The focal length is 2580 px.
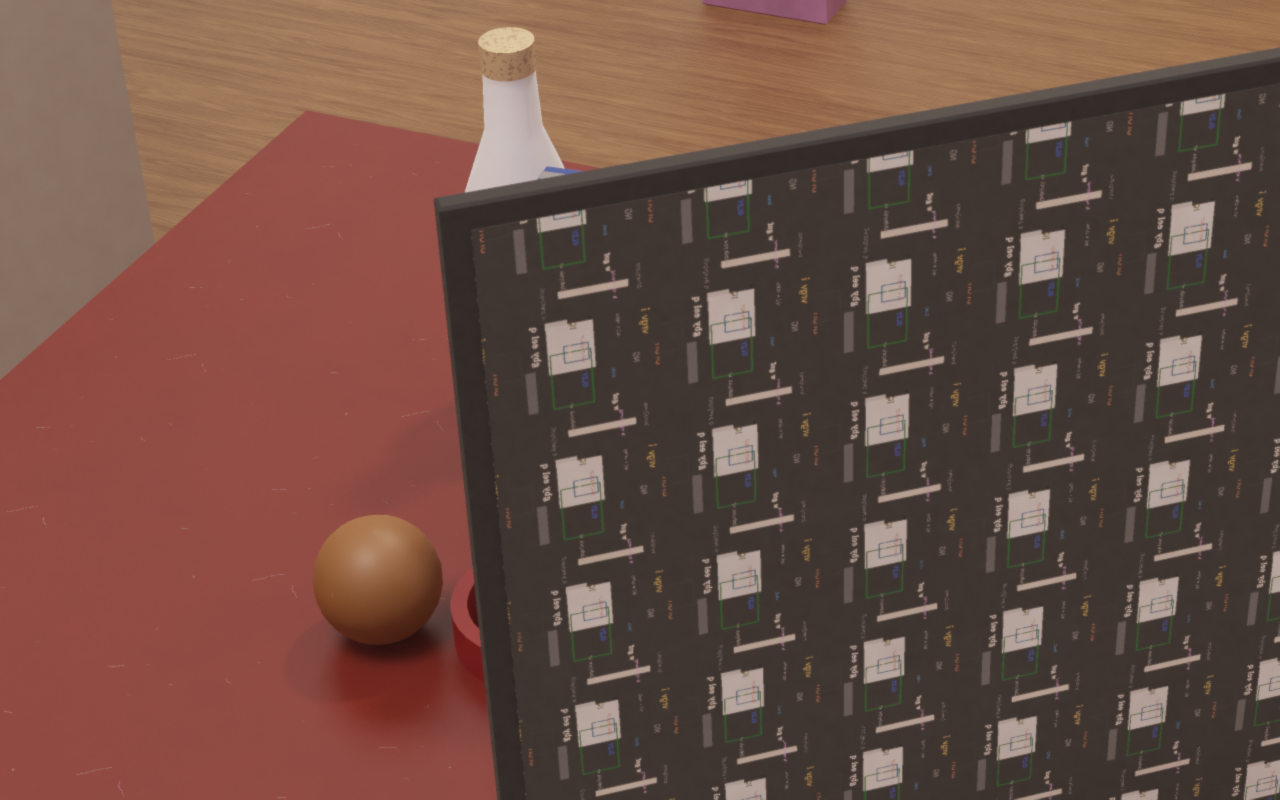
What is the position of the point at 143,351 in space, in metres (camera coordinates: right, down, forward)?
(-0.303, -0.030, 1.573)

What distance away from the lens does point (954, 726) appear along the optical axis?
94.3 cm

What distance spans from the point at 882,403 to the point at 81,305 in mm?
2269

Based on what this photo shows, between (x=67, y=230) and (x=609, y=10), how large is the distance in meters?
1.18

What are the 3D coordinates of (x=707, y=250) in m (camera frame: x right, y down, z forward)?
(0.021, -0.046, 0.798)

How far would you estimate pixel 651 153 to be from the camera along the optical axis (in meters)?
3.52

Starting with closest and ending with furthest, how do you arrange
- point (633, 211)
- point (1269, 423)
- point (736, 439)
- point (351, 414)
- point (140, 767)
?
point (633, 211)
point (736, 439)
point (1269, 423)
point (140, 767)
point (351, 414)

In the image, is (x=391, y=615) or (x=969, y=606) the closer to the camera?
(x=969, y=606)

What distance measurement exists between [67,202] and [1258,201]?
88.81 inches

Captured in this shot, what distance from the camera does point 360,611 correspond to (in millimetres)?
1299

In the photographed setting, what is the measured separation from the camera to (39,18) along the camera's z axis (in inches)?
110.63

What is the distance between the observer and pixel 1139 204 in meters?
0.83

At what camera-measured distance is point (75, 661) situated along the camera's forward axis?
133.8 cm

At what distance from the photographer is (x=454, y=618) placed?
1.31 metres

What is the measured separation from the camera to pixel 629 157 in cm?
351.2

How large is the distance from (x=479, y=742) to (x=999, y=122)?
0.57 metres

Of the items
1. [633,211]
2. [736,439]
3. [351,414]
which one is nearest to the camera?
[633,211]

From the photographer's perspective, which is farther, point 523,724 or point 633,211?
point 523,724

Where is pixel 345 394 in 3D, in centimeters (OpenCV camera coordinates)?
(-17.4, -0.3, 152.6)

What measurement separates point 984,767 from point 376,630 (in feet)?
1.43

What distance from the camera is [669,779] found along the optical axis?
0.92m

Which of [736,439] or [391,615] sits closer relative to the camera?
[736,439]

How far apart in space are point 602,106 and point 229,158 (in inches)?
20.65
